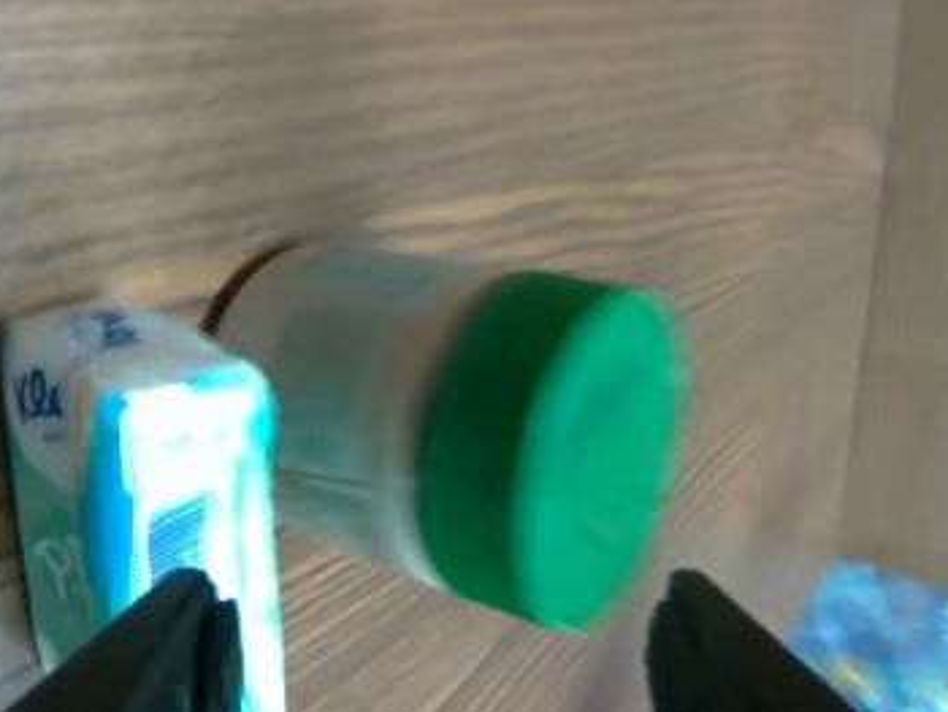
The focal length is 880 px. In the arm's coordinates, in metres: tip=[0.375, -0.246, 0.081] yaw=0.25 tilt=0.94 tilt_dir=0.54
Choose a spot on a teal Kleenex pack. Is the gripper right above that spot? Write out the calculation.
Teal Kleenex pack: at (139, 412)
Going straight down, the gripper lands at: (122, 492)
Error right in the image ≈ 0.002 m
Error up in the image ≈ 0.013 m
Image right, in the arm's axes = (cos(yaw), sin(yaw)) = (cos(0.25), sin(0.25)) = (0.969, 0.247)
Image up, in the arm's axes = (-sin(yaw), cos(yaw)) = (-0.247, 0.969)
Move = error right × image right + error up × image up = 0.002 × (0.969, 0.247) + 0.013 × (-0.247, 0.969) = (-0.001, 0.013) m
Goal = tip + move = (0.375, -0.246) + (-0.001, 0.013) = (0.374, -0.233) m
Length of the move = √((-0.001)² + 0.013²) = 0.013 m
Lined up (within 0.02 m)? 0.013 < 0.02, so yes
